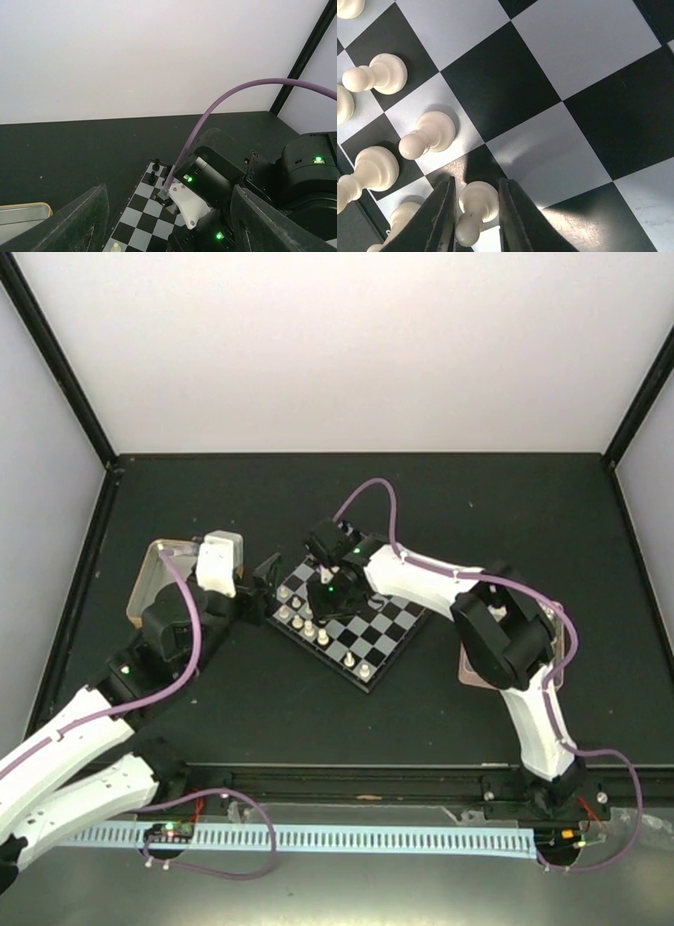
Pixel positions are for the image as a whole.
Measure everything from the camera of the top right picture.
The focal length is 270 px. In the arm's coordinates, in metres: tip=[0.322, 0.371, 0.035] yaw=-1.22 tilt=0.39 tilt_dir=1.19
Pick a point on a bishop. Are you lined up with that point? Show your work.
Bishop: pixel (357, 180)
Where the gripper would land: (477, 193)
Gap right in the image ≈ -0.044 m
Gap up in the image ≈ 0.002 m
Image right, in the arm's axes = (cos(yaw), sin(yaw)) = (cos(-1.22), sin(-1.22)) = (0.344, -0.939)
Image up, in the arm's axes = (-sin(yaw), cos(yaw)) = (0.939, 0.344)
Move = gap right × image right + gap up × image up = -0.044 × (0.344, -0.939) + 0.002 × (0.939, 0.344) = (-0.013, 0.042) m
New position = tip + move = (0.322, 0.371) + (-0.013, 0.042) = (0.309, 0.413) m
Distance to move = √((-0.013)² + 0.042²) = 0.044 m
Lined up (within 0.02 m)? 0.044 ≥ 0.02, so no
